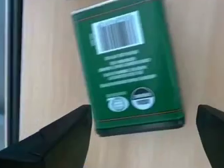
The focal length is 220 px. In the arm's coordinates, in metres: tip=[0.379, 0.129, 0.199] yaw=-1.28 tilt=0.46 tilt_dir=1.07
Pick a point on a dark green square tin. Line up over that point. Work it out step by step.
Dark green square tin: at (127, 59)
Going straight down, the gripper lands at: (150, 113)
Offset right in the picture: about -0.012 m
Offset up in the picture: about 0.032 m
Picture right, in the arm's axes = (cos(yaw), sin(yaw)) = (cos(-1.28), sin(-1.28)) = (0.287, -0.958)
Picture up, in the arm's axes = (-sin(yaw), cos(yaw)) = (0.958, 0.287)
Move = offset right * picture right + offset up * picture up = -0.012 * (0.287, -0.958) + 0.032 * (0.958, 0.287) = (0.027, 0.021) m
New position = tip + move = (0.379, 0.129) + (0.027, 0.021) = (0.406, 0.150) m
Distance to move = sqrt(0.027^2 + 0.021^2) = 0.034 m
Lined up before moving (within 0.02 m)? 0.034 >= 0.02, so no
